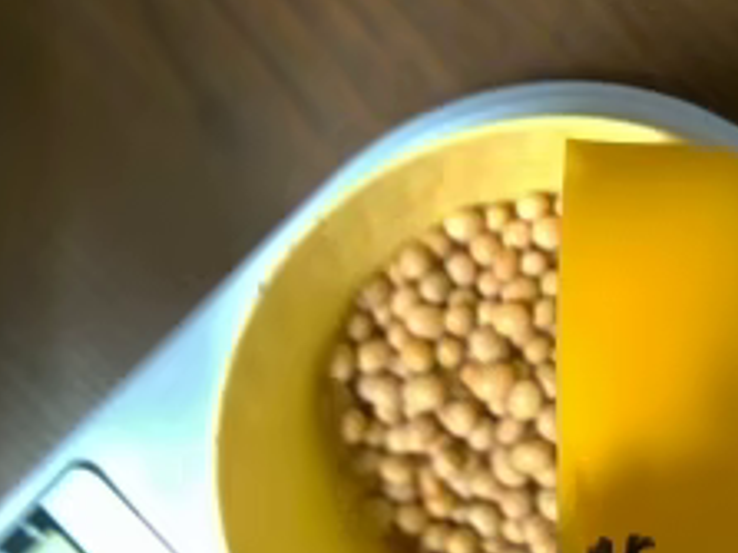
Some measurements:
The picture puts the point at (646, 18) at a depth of 25.1 centimeters.
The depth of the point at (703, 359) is 11.2 centimeters.
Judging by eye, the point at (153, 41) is 27.4 centimeters from the camera.
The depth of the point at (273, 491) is 20.0 centimeters.
